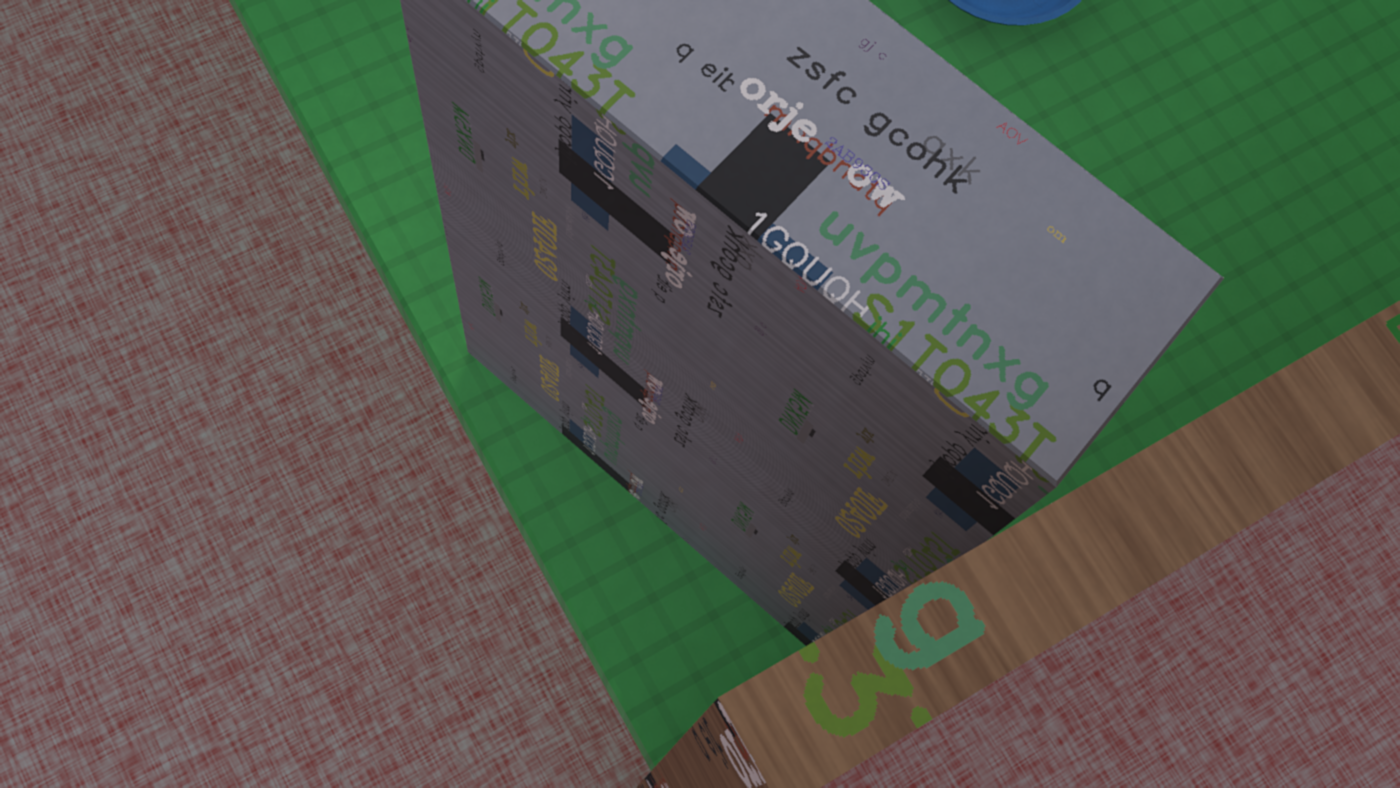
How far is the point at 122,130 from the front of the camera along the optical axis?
4.765ft

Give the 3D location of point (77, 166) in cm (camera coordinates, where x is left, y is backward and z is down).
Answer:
(62.6, -143.6, -22.9)

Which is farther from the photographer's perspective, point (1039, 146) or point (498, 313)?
point (498, 313)

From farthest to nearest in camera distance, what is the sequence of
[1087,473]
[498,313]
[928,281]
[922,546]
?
[1087,473], [498,313], [922,546], [928,281]

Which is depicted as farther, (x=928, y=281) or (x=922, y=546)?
(x=922, y=546)

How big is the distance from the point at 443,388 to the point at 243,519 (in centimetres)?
85.3

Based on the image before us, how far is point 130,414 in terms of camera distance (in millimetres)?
1362

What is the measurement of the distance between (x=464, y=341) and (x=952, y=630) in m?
0.346

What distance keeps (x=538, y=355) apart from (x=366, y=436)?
3.082 feet

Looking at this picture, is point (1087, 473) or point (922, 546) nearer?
point (922, 546)

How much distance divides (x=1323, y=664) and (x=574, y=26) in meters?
1.306

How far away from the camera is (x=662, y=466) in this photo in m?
0.473

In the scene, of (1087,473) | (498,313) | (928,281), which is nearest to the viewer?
(928,281)

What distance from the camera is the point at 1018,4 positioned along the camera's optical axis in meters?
0.614

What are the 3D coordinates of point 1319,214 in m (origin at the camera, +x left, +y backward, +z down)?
(-0.260, -0.600, -0.075)

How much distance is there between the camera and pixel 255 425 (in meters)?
1.369

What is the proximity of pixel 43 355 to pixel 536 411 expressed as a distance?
3.306ft

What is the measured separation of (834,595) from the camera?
445 mm

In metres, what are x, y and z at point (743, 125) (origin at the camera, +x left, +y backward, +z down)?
(-0.009, -0.295, -0.055)

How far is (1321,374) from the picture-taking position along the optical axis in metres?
0.255

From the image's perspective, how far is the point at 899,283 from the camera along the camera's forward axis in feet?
0.940

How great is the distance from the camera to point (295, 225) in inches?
56.57
